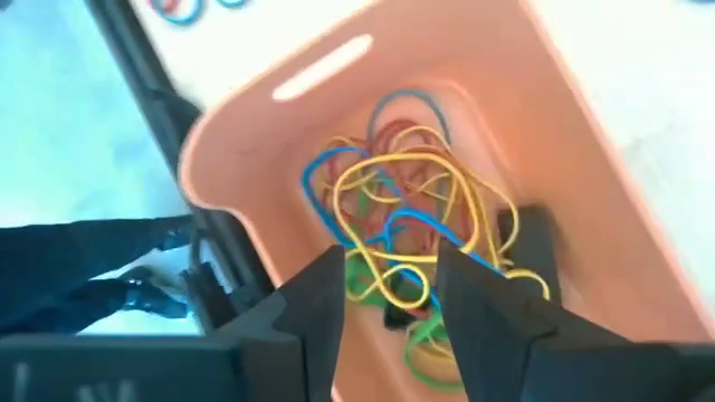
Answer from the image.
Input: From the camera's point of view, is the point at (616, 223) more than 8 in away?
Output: No
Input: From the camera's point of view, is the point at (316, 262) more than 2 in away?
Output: Yes
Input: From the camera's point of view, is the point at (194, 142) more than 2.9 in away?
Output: Yes
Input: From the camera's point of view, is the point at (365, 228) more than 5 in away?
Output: Yes
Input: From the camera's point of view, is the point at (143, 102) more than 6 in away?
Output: Yes
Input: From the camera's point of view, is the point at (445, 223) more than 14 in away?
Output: No
